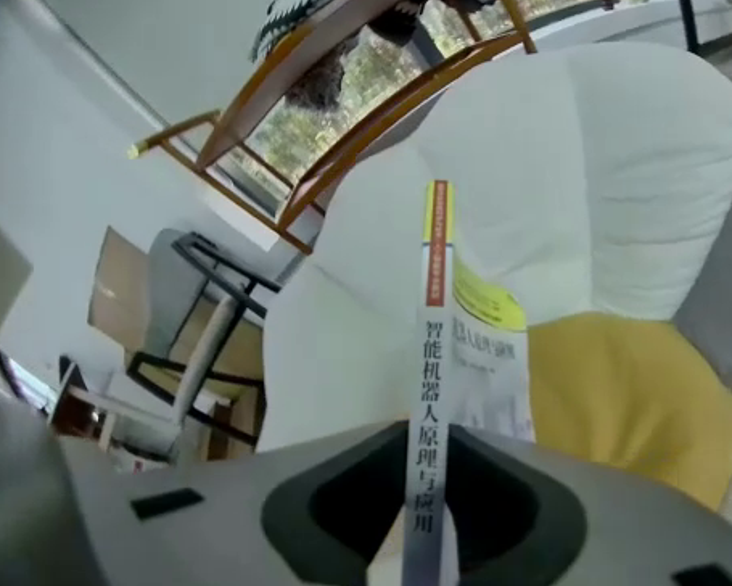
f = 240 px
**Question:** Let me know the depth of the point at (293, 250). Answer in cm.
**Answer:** 93.3

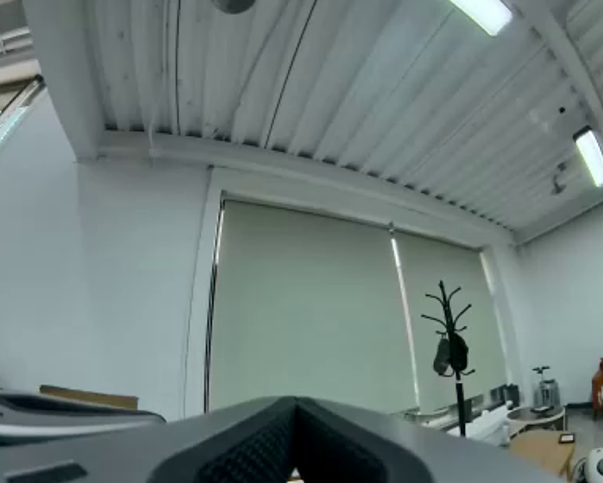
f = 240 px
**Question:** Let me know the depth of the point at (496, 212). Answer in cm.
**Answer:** 283.2

